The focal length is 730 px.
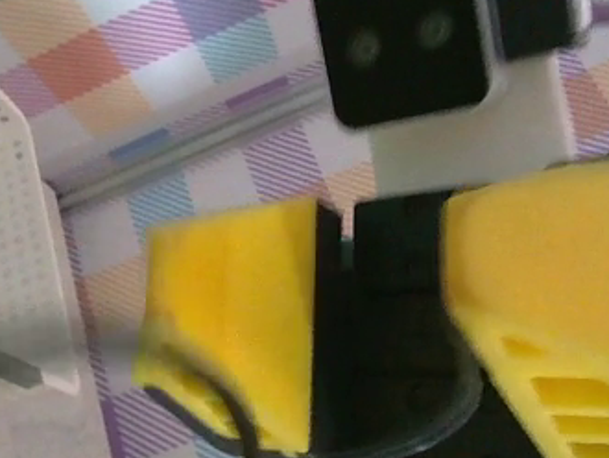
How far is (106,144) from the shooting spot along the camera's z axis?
0.953 meters

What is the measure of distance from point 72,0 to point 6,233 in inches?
10.21

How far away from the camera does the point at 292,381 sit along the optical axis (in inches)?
5.77

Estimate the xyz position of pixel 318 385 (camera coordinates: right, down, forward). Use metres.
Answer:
(0.003, 0.034, 0.160)

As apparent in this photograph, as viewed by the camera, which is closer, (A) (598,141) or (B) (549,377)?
(B) (549,377)

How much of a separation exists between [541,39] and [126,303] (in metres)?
0.834

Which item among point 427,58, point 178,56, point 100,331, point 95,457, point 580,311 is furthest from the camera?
point 100,331

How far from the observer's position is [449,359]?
166 mm

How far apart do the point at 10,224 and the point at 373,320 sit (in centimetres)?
54.1

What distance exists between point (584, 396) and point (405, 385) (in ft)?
0.243

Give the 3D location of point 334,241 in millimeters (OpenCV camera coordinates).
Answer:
(7, 3, 175)

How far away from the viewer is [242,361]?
5.10 inches

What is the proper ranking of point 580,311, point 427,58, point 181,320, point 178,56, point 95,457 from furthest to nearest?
point 178,56 > point 95,457 > point 427,58 > point 181,320 > point 580,311

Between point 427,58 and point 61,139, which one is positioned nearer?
point 427,58

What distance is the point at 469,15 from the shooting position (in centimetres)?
17.4

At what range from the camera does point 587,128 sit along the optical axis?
3.005ft

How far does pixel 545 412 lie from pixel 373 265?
79 millimetres

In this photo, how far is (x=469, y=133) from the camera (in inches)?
7.07

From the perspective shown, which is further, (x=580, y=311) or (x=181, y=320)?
(x=181, y=320)

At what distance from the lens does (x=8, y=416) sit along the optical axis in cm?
59.6

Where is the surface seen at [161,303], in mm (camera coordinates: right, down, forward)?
(-22, 12, 112)

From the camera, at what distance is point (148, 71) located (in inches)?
33.96

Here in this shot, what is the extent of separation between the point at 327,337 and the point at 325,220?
0.027m
